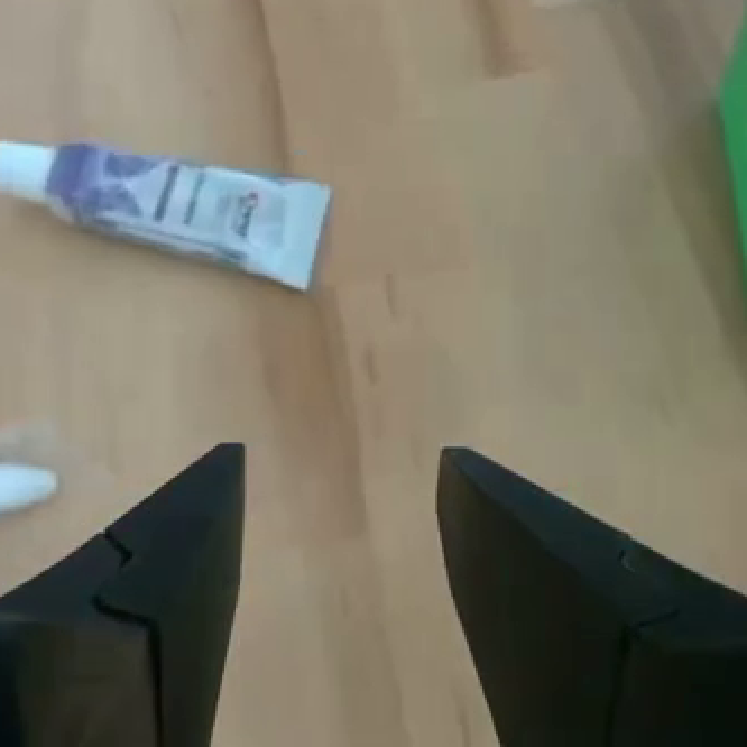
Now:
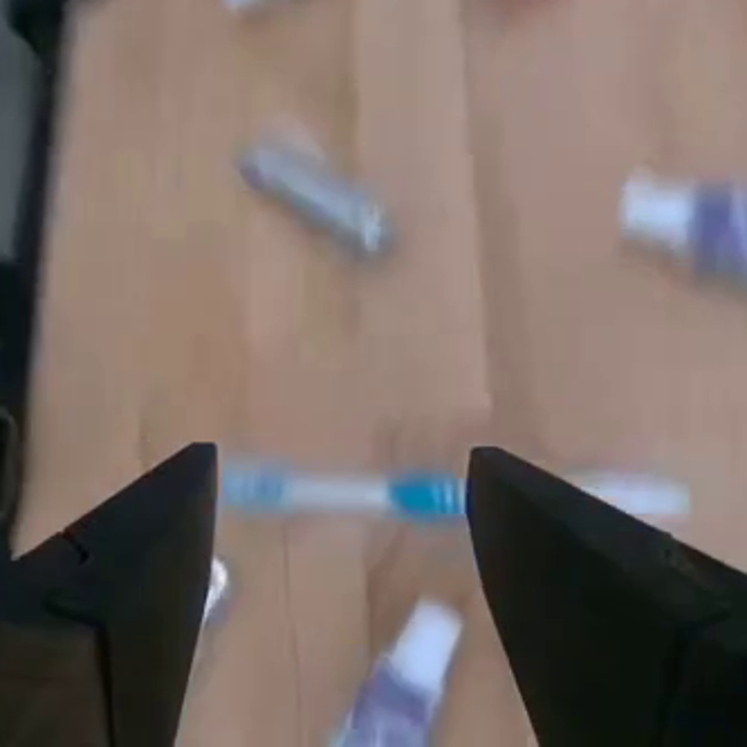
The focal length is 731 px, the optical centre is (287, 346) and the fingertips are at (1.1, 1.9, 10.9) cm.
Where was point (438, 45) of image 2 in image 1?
out of view
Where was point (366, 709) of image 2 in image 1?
out of view
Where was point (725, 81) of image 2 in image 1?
[130, 55]
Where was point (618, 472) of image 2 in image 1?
out of view
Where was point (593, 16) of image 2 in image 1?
out of view
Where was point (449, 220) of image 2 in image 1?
out of view
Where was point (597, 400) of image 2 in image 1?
out of view
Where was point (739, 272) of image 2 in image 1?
[110, 228]
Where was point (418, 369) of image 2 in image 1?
out of view
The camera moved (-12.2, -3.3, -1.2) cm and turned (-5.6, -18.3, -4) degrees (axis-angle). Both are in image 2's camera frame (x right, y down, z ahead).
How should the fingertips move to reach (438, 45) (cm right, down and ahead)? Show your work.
In image 1: out of view, so can't triangulate
Depth ≈ 29.6 cm
Right of the camera = (x - centre x) · depth / focal length = (438 - 287) · 29.6 / 731 = 6.1 cm
Down from the camera = (y - centre y) · depth / focal length = (45 - 346) · 29.6 / 731 = -12.2 cm
From the fingertips = (right, down, depth) - fingertips = (6.1, -12.2, 29.6) - (1.1, 1.9, 10.9) = (5.0, -14.1, 18.7) cm
Between the fingers? no
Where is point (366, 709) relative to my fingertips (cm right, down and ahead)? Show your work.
In image 1: out of view, so can't triangulate
Depth ≈ 23.0 cm
Right of the camera = (x - centre x) · depth / focal length = (366 - 287) · 23.0 / 731 = 2.5 cm
Down from the camera = (y - centre y) · depth / focal length = (709 - 346) · 23.0 / 731 = 11.4 cm
From the fingertips = (right, down, depth) - fingertips = (2.5, 11.4, 23.0) - (1.1, 1.9, 10.9) = (1.4, 9.5, 12.1) cm
Between the fingers? no
